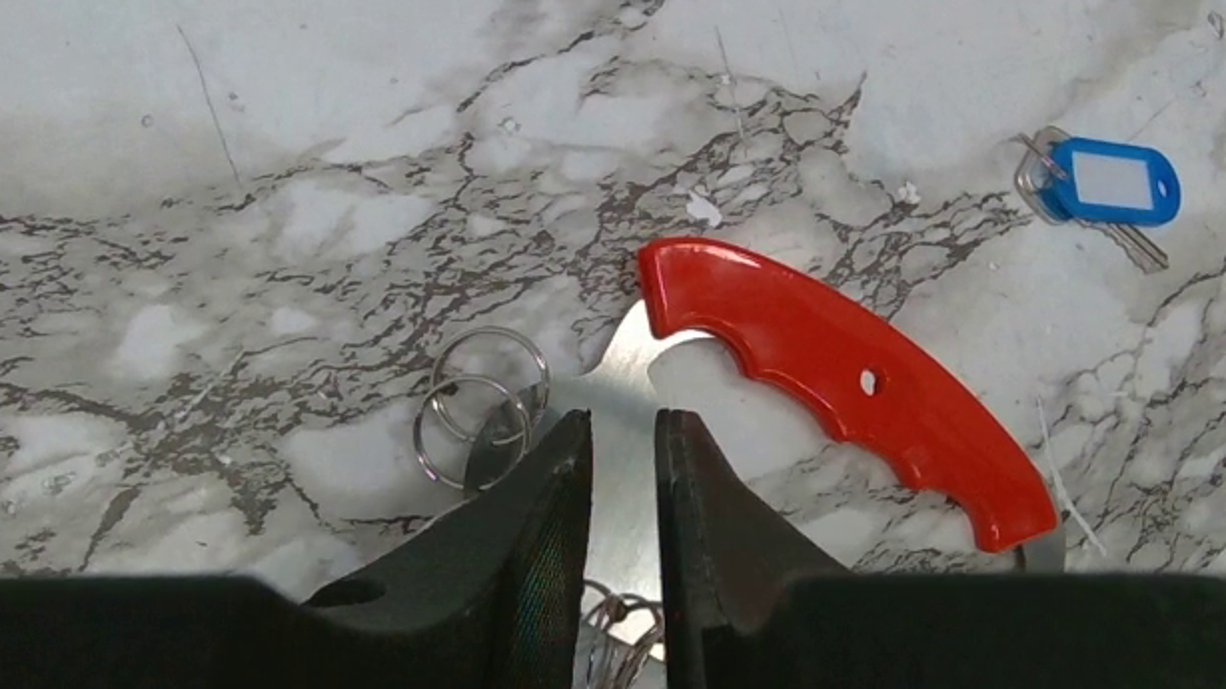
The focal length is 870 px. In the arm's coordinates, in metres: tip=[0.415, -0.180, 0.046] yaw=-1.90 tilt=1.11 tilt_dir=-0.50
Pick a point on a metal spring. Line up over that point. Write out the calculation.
Metal spring: pixel (613, 660)
Going straight down, the gripper lands at: (580, 439)
Error right in the image: about 0.008 m
Error up in the image: about -0.044 m
Image right, in the arm's axes = (cos(yaw), sin(yaw)) = (cos(-1.90), sin(-1.90)) = (-0.323, -0.946)
Image up, in the arm's axes = (-sin(yaw), cos(yaw)) = (0.946, -0.323)
Move = error right * image right + error up * image up = 0.008 * (-0.323, -0.946) + (-0.044) * (0.946, -0.323) = (-0.044, 0.007) m
New position = tip + move = (0.415, -0.180) + (-0.044, 0.007) = (0.371, -0.173) m
Distance to move = sqrt((-0.044)^2 + 0.007^2) = 0.045 m
Lined up already (within 0.02 m)? 0.045 >= 0.02, so no
